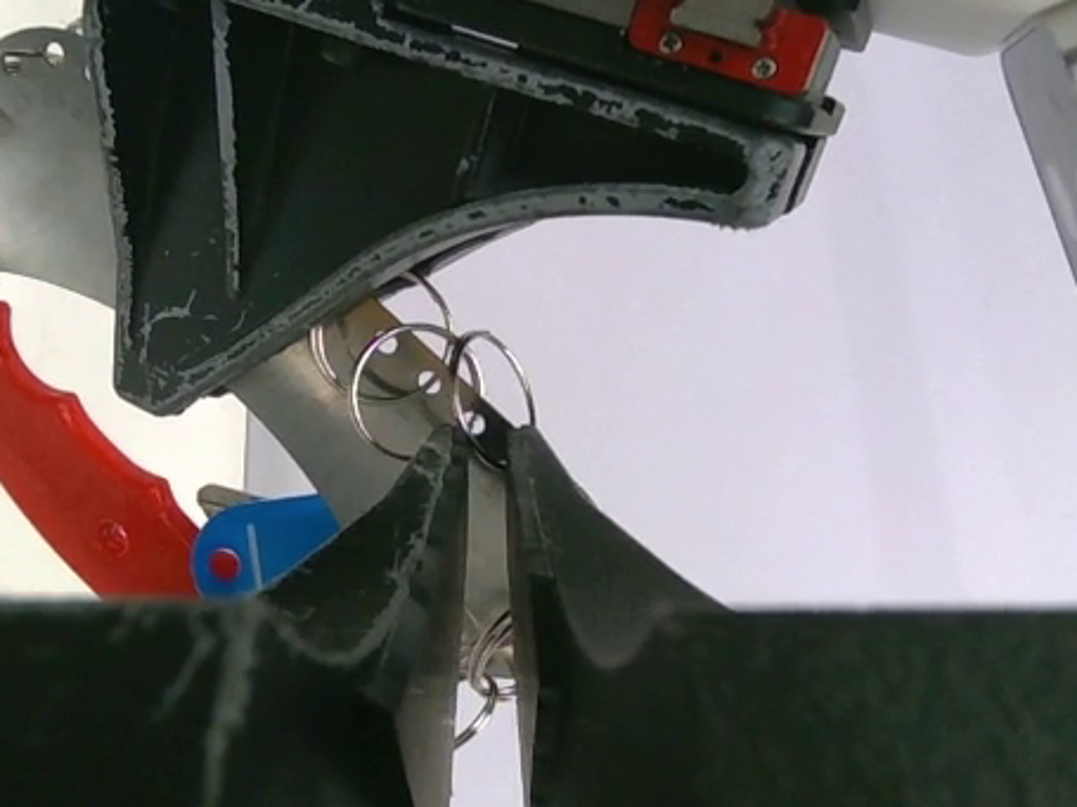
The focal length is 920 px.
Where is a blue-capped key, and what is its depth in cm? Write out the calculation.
Position in the image: (252, 540)
Edge pixels: (195, 573), (328, 506)
Apparent span = √((328 - 195)² + (573 - 506)²) = 149 px
True span ≈ 2.8 cm
Distance from the camera = focal length · true span / apparent span = 920 · 2.8 / 149 = 17.3 cm
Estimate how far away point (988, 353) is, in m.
0.705
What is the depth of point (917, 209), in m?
0.749
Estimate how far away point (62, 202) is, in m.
0.171
